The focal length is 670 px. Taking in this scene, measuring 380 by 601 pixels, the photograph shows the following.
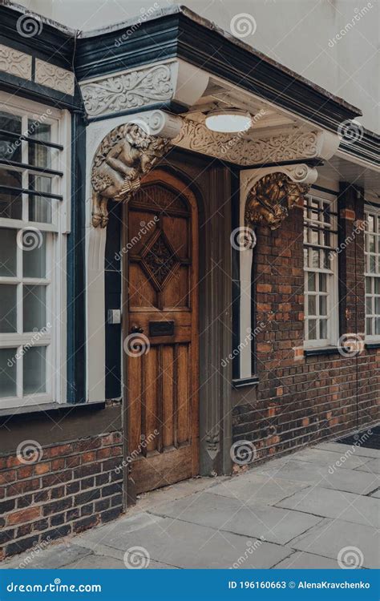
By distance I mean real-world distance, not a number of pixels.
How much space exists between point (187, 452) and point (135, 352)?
4.06 feet

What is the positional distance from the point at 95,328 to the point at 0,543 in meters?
1.53

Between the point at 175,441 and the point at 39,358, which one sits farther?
the point at 175,441

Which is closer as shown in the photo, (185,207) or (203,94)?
(203,94)

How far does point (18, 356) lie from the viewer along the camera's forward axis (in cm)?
439

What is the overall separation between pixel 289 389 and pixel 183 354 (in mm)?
1720

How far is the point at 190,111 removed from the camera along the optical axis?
17.7ft

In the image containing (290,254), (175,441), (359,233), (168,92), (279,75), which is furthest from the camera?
(359,233)

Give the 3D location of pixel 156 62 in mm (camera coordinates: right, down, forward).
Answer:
(-211, -1511, 4238)

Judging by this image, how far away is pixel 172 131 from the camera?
14.0 ft

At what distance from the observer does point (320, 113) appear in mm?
5578

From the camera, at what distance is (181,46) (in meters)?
4.14

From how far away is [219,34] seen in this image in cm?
432

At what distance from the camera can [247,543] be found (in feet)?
15.0

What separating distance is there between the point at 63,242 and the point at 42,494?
1.69m

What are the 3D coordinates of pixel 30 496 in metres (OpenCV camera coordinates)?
(-1.03, 1.26, 4.29)

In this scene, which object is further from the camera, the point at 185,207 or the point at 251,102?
the point at 185,207

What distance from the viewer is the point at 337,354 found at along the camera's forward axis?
8266 mm

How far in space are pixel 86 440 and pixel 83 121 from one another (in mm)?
2244

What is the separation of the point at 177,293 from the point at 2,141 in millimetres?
2200

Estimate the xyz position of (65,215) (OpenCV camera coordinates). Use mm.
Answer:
(-859, -588, 4609)

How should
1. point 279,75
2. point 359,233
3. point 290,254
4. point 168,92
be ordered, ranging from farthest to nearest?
point 359,233 → point 290,254 → point 279,75 → point 168,92

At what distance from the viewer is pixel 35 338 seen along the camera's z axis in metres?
4.49
